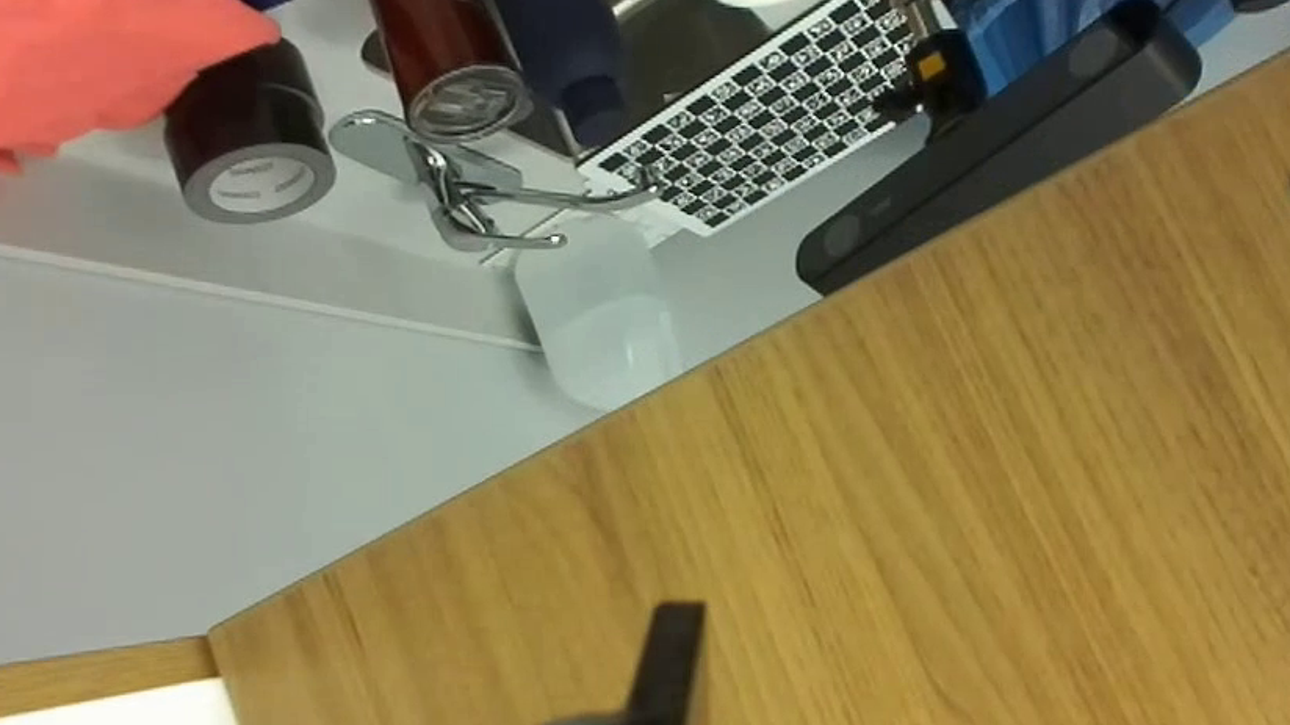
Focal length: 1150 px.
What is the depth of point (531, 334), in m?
1.486
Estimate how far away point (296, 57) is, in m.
1.027
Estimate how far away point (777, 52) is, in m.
1.185
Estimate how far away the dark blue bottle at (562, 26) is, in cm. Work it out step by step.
Actual size ≈ 8.8 cm
Edge pixels: (514, 47), (611, 6)
Apparent size = √((611 - 514)² + (47 - 6)²) = 105 px
Depth = focal length × actual size / apparent size = 1150 × 8.8 / 105 = 96.4 cm
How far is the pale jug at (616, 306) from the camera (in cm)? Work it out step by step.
Actual size ≈ 16.9 cm
Edge pixels: (539, 337), (667, 286)
Apparent size = √((667 - 539)² + (337 - 286)²) = 138 px
Depth = focal length × actual size / apparent size = 1150 × 16.9 / 138 = 140.8 cm
